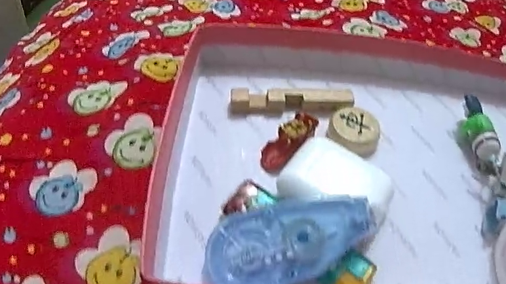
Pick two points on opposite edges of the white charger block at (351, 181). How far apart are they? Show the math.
True size ≈ 5.6 cm
Endpoints: (287, 162), (392, 193)
Size in the image = √((392 - 287)² + (193 - 162)²) = 109 px
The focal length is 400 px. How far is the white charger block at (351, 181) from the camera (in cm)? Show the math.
Depth = focal length × true size / size in the image = 400 × 5.6 / 109 = 20.6 cm
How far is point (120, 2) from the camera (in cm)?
36.1
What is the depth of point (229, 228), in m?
0.18
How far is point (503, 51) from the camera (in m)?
0.34
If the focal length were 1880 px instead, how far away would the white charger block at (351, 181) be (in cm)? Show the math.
Depth = focal length × true size / size in the image = 1880 × 5.6 / 109 = 96.6 cm
